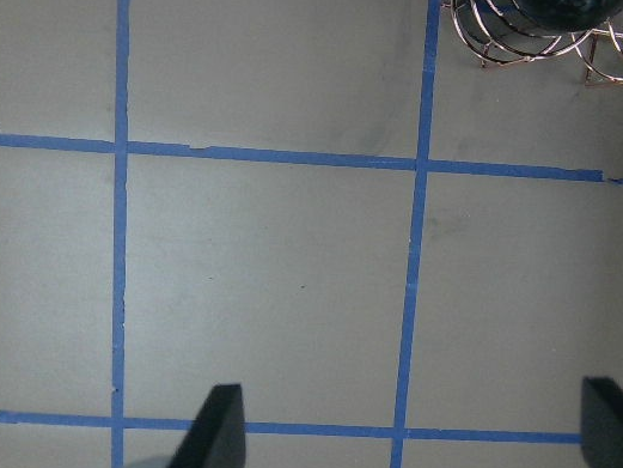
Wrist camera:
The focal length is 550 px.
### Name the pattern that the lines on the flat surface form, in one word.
Grid

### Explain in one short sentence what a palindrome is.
A palindrome is a word or phrase that reads the same forwards and backwards.

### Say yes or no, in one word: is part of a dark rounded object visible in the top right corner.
Yes

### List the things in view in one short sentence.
There is a grey surface with blue tape lines, a copper-coloured wire item holding a dark rounded object, and two dark gripper fingers.

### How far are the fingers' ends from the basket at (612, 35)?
299 mm.

